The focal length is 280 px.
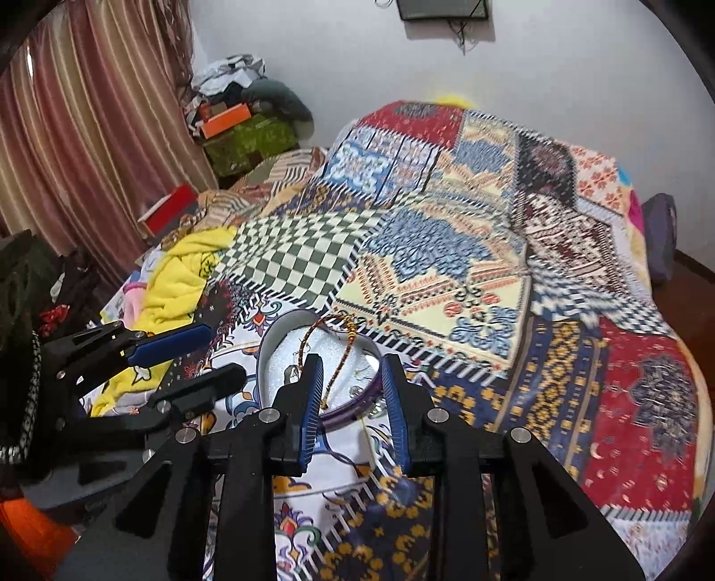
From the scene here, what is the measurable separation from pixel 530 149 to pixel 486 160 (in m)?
0.12

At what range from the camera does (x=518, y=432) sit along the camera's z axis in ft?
0.22

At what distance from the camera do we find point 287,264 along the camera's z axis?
30.0cm

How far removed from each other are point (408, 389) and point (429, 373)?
0.12 m

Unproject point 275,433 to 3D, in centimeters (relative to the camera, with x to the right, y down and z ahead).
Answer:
(-2.2, 4.2, 7.5)

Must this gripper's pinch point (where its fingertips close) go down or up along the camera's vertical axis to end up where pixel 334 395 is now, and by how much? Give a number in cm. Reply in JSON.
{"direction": "down", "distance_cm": 3.5}

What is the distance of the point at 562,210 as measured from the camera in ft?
1.24

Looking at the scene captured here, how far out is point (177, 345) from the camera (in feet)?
0.48

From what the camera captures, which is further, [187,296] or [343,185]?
[343,185]

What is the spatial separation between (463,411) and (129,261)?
186.6 centimetres

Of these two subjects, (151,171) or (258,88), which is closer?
(258,88)

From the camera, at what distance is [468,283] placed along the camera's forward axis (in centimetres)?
22.9

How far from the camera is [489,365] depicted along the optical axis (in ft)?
0.60

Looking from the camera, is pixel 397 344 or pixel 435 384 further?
pixel 397 344

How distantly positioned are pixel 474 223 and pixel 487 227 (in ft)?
0.06

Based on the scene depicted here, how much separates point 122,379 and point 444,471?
0.59m

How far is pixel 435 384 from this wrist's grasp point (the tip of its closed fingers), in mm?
100

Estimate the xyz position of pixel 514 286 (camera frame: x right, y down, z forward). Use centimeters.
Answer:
(15.4, -0.8, 22.3)

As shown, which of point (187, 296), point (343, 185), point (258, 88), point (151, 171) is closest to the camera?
point (187, 296)

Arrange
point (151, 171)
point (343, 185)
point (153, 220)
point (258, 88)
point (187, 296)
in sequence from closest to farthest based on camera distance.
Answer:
point (187, 296)
point (343, 185)
point (153, 220)
point (258, 88)
point (151, 171)

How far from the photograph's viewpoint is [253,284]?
0.31m

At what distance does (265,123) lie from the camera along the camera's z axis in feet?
4.37

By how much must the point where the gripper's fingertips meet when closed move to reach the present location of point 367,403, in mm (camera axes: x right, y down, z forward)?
(14, 49, 77)

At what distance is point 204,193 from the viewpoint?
0.94m

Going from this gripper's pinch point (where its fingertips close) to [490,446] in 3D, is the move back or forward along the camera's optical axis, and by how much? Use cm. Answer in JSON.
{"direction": "back", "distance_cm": 6.3}

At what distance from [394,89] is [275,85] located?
0.67 meters

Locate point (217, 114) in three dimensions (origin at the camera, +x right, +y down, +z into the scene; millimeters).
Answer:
(-729, -1011, 1165)
